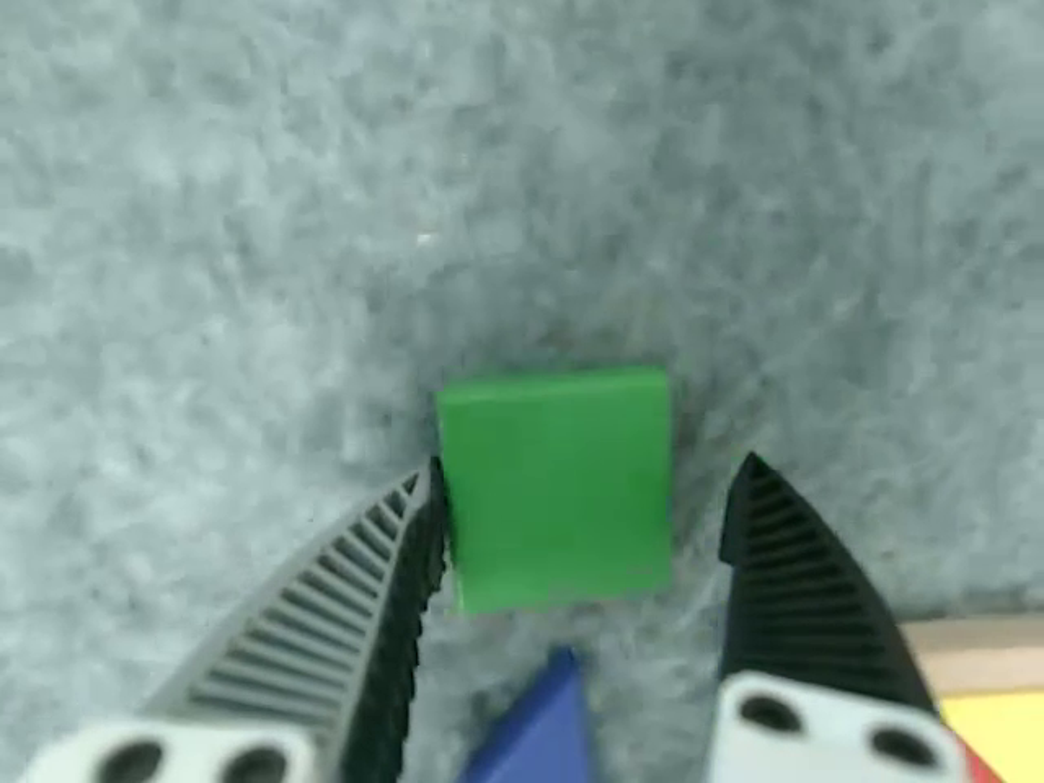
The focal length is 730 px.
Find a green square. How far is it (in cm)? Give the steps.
Position in the image: (557, 490)
Edges: (551, 375), (572, 600)
Apparent span = √((572 − 551)² + (600 − 375)²) = 226 px
True span ≈ 3.6 cm
Depth = focal length × true span / apparent span = 730 × 3.6 / 226 = 11.6 cm
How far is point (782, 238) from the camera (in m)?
0.114
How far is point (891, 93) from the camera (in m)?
0.109
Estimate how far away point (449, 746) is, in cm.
13.5
